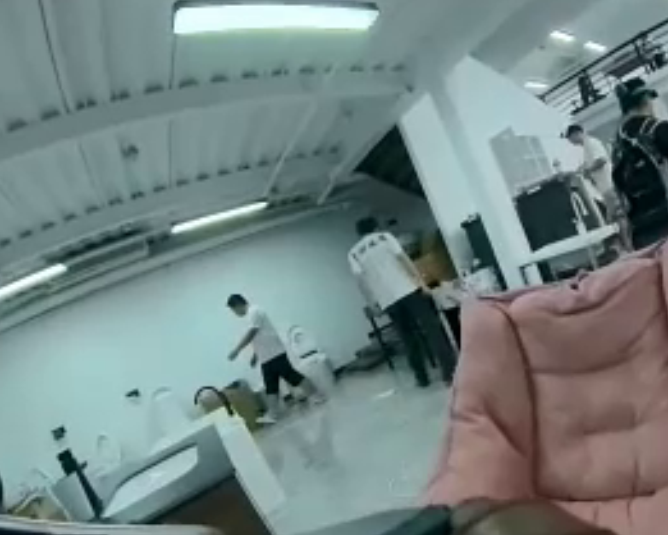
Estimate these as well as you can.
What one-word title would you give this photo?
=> Workspace
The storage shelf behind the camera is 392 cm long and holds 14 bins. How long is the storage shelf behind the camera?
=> 392 cm
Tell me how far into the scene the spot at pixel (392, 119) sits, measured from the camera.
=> 400 centimeters
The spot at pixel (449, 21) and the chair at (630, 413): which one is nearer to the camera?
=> The chair at (630, 413)
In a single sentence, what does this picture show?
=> It shows a tilted view of a large, brightly lit room where several people are standing or walking, with a cushioned pink chair up close.
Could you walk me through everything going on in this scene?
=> The tilted view shows a bright indoor space with pale walls, a ribbed ceiling and long fluorescent lights, with a padded pink chair in the right foreground. A person in a white top and dark shorts is walking across the shiny floor, while another in a white shirt stands with their back to the camera near a table. More people are at the upper right, including one wearing a dark backpack.
